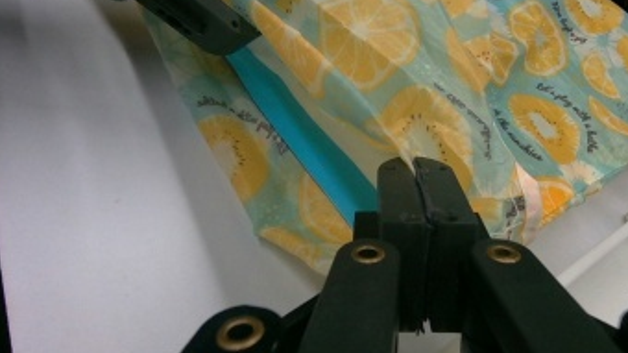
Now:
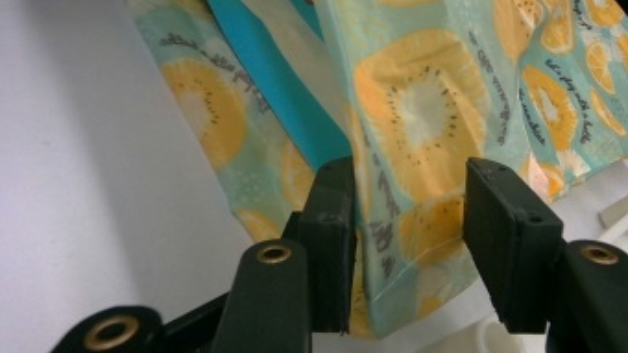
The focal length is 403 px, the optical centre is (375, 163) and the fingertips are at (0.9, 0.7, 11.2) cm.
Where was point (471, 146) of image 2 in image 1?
[459, 161]
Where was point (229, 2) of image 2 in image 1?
[252, 66]
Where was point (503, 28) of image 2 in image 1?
[464, 73]
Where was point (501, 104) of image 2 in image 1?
[480, 126]
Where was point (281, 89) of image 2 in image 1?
[299, 132]
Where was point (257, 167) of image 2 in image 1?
[278, 199]
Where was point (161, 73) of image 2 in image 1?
[198, 128]
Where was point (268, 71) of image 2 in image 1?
[287, 118]
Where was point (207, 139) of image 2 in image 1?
[236, 178]
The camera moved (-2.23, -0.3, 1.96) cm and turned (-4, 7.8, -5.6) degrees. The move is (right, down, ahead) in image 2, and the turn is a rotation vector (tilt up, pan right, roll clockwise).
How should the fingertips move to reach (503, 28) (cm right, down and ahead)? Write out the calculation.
Match in image 1: (464, 73)
Lens distortion: small
With the camera's turn undone = (464, 73) rotated by (4, -7.8, 5.6) degrees = (419, 52)
Parallax in x = 419 − 503 = -84 px
Pixels from centre = 419 − 375 = 44 px
Depth = (focal length × move right − pixels from centre × move ahead) ÷ parallax = (403 × (-2.23) − 44 × 1.96) ÷ (-84) = (-898.69 − 86.24) ÷ (-84) = -984.93 ÷ (-84) = 11.7 cm
Right of the camera = (x − centre x) × depth ÷ focal length = (503 − 375) × 11.7 ÷ 403 = 3.7 cm
Down from the camera = (y − centre y) × depth ÷ focal length = (28 − 163) × 11.7 ÷ 403 = -3.9 cm
Offset = (right, down, depth) − fingertips = (3.7, -3.9, 11.7) − (0.9, 0.7, 11.2) = (2.8, -4.6, 0.5) cm
Between the fingers? no
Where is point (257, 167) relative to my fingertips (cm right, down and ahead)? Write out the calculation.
Match in image 1: (278, 199)
Lens distortion: small
With the camera's turn undone = (278, 199) rotated by (4, -7.8, 5.6) degrees = (216, 159)
Parallax in x = 216 − 257 = -41 px
Pixels from centre = 216 − 375 = -159 px
Depth = (focal length × move right − pixels from centre × move ahead) ÷ parallax = (403 × (-2.23) − (-159) × 1.96) ÷ (-41) = (-898.69 − (-311.64)) ÷ (-41) = -587.05 ÷ (-41) = 14.3 cm
Right of the camera = (x − centre x) × depth ÷ focal length = (257 − 375) × 14.3 ÷ 403 = -4.2 cm
Down from the camera = (y − centre y) × depth ÷ focal length = (167 − 163) × 14.3 ÷ 403 = 0.1 cm
Offset = (right, down, depth) − fingertips = (-4.2, 0.1, 14.3) − (0.9, 0.7, 11.2) = (-5.1, -0.6, 3.1) cm
Between the fingers? no
